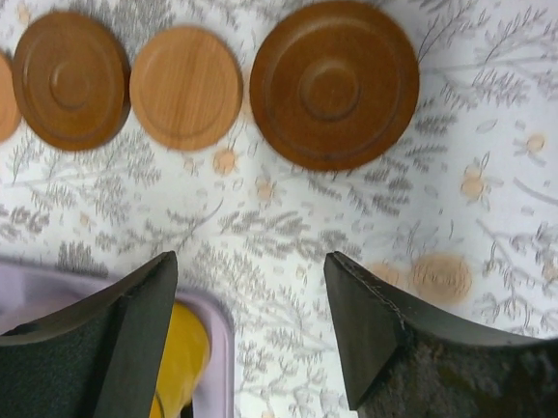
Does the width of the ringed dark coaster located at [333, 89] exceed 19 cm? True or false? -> false
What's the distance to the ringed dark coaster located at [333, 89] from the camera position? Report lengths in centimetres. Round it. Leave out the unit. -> 25
